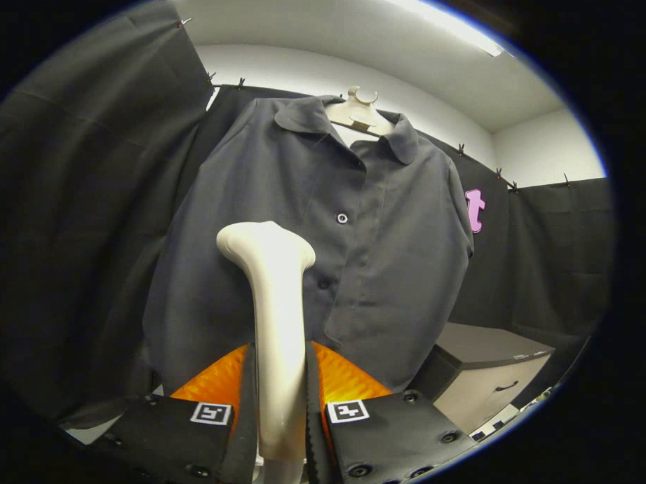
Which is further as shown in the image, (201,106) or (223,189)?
(201,106)

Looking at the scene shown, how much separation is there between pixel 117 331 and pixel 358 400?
1.015 m

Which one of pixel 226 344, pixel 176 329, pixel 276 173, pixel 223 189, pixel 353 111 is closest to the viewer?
pixel 176 329

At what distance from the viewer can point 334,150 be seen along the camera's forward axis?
0.329m

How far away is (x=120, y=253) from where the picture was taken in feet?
1.957

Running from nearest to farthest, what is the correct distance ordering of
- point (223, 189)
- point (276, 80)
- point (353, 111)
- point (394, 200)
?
point (223, 189) → point (394, 200) → point (353, 111) → point (276, 80)

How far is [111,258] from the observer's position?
0.544 m

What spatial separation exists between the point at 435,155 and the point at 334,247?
312 millimetres

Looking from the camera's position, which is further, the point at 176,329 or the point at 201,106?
the point at 201,106

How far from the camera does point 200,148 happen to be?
99.7 centimetres

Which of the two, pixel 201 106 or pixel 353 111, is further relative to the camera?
pixel 201 106

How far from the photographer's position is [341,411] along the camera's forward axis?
0.059 m

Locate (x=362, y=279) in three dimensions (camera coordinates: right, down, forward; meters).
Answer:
(0.056, 0.059, 0.309)

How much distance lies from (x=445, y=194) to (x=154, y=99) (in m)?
1.064

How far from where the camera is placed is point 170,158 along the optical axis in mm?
818

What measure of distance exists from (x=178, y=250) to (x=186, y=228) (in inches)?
1.28

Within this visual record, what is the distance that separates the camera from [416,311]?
0.313 metres

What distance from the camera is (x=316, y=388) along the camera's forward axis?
0.082 meters

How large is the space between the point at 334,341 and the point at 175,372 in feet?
0.747

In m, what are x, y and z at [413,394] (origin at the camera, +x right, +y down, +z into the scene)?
(0.040, 0.068, 0.067)

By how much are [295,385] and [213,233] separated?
231mm

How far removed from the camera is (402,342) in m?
0.304

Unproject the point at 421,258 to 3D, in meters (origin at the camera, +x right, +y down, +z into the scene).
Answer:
(0.154, 0.028, 0.333)
